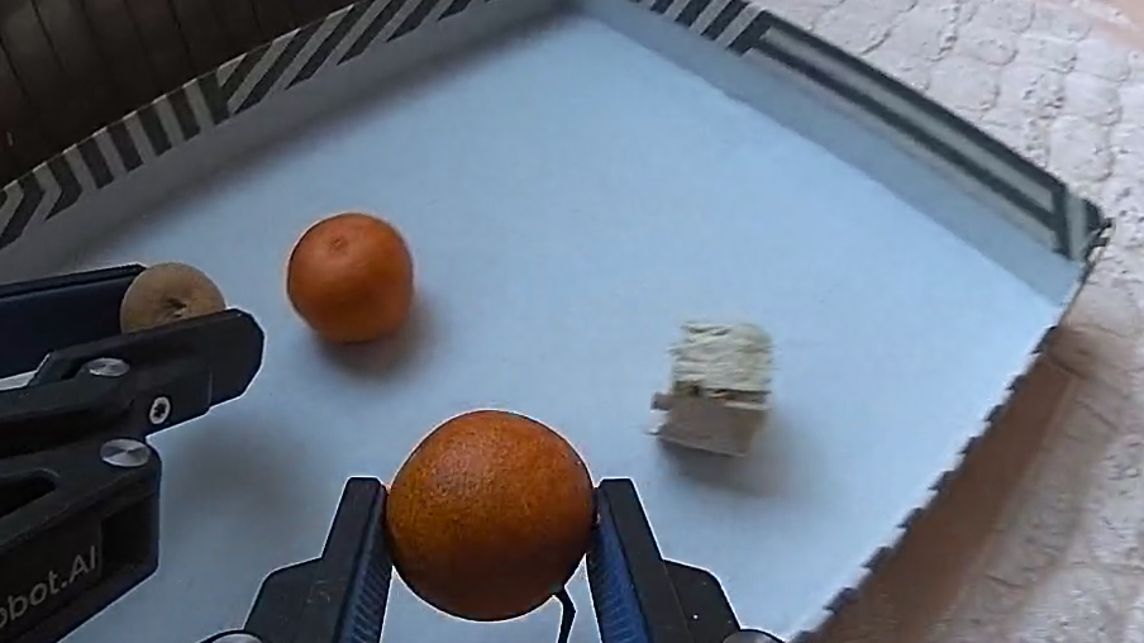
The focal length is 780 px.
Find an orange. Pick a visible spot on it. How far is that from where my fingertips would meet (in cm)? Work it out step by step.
Where the fingertips would meet: at (479, 522), depth ≈ 12.9 cm
Orange: at (491, 511), depth ≈ 10.5 cm
Ahead = object depth - fingertip depth = 10.5 - 12.9 = -2.4 cm
Right of the fingertips ≈ 0.1 cm
Down from the fingertips ≈ -0.8 cm
Distance = √(ahead² + right² + down²) = √((-2.4)² + 0.1² + (-0.8)²) = 2.5 cm
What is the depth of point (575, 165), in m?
0.234
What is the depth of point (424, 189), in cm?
23.3
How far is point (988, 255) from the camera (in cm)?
18.9
